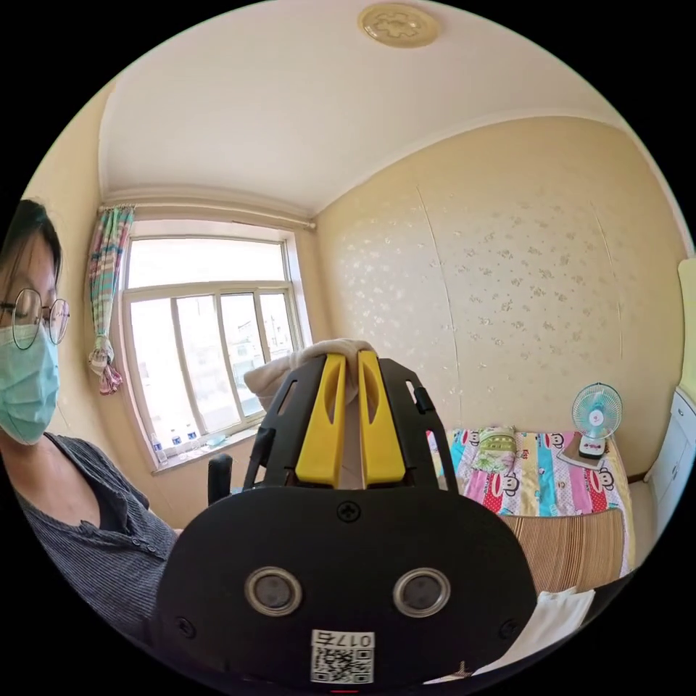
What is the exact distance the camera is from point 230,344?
5.483 feet

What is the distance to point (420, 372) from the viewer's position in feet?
5.362

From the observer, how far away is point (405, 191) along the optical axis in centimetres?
132.6

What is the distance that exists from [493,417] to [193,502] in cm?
244.5

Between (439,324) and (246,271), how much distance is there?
1.859 m

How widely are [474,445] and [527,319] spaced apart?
0.941 m

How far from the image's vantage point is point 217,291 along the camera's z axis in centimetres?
156.0

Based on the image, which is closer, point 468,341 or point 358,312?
point 468,341

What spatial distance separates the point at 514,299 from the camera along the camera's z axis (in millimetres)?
1050

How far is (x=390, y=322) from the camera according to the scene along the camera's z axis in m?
1.750

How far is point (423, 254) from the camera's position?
4.602 ft

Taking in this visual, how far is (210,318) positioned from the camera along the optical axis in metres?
1.542

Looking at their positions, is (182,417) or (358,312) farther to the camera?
(358,312)

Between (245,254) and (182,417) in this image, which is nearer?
(182,417)

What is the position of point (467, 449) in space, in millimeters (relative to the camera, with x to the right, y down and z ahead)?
(835, 659, 1207)

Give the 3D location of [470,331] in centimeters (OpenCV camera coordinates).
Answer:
(87.4, -17.3, 131.1)

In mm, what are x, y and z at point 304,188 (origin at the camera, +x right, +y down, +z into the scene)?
(-440, -1635, 1567)

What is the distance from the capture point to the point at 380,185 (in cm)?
145.3

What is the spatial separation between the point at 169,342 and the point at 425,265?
2.136 metres

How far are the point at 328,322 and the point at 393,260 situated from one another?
99.3cm

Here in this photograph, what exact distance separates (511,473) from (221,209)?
291.6cm
